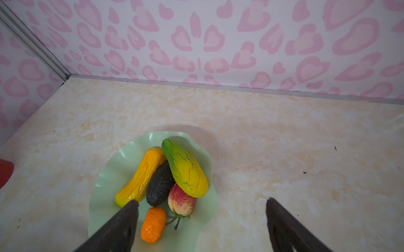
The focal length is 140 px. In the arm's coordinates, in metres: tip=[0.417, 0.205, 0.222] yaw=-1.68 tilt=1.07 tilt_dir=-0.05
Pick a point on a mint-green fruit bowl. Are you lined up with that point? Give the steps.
Mint-green fruit bowl: pixel (104, 174)
Spot straight below the gripper: (210, 220)
Gap right in the image ≈ -0.204 m
Gap up in the image ≈ 0.073 m
Image right, in the arm's axes = (cos(yaw), sin(yaw)) = (cos(-1.68), sin(-1.68)) = (-0.109, -0.994)
Image up, in the arm's axes = (-sin(yaw), cos(yaw)) = (0.994, -0.109)
Move = gap right · image right + gap up · image up = -0.204 · (-0.109, -0.994) + 0.073 · (0.994, -0.109) = (0.095, 0.195) m
Target = tip + move = (0.417, 0.205) + (0.095, 0.195) = (0.512, 0.400) m
Distance to move = √(0.095² + 0.195²) = 0.217 m
Lined up (within 0.02 m)? 0.217 ≥ 0.02, so no
